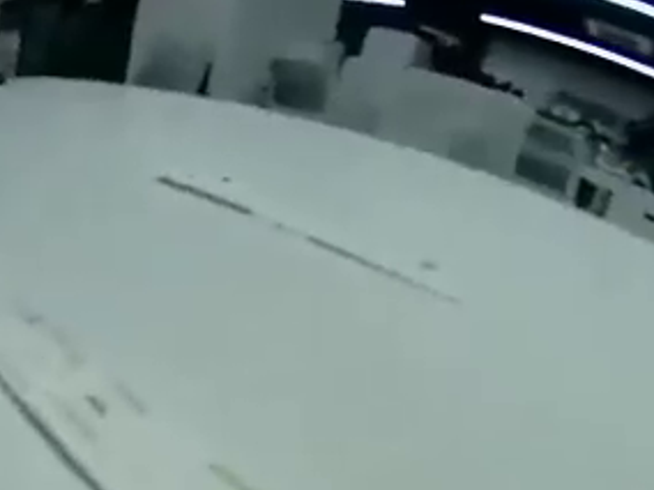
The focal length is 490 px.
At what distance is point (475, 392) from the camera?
197mm

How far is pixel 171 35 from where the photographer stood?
2879mm

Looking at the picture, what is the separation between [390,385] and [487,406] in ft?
0.141

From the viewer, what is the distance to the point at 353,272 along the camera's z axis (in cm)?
29.1

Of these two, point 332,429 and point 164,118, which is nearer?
point 332,429

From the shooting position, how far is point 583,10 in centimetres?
365.9

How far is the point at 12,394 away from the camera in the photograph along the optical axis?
0.470 feet

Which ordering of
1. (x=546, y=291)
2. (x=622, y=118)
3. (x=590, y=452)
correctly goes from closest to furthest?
(x=590, y=452), (x=546, y=291), (x=622, y=118)

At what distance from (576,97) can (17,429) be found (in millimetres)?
4683

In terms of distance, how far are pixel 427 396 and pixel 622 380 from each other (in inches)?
5.21

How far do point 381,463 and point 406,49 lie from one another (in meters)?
2.507

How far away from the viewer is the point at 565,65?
3884 millimetres

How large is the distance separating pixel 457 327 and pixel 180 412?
0.154 m

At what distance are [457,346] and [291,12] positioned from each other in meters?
3.223

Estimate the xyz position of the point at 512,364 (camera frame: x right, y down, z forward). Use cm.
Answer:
(9.3, 5.8, 22.5)

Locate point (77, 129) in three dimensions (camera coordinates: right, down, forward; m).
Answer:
(-0.329, -0.164, 0.573)

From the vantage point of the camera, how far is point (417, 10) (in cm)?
421.6

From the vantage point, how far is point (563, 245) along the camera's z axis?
1.519 feet

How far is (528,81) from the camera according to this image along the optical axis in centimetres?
405.7

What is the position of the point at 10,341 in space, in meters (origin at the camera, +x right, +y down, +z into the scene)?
(-0.133, 0.035, 0.169)

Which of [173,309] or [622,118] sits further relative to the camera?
[622,118]

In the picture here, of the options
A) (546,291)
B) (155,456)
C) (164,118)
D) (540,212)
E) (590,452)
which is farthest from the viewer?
(164,118)

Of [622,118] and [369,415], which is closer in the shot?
[369,415]
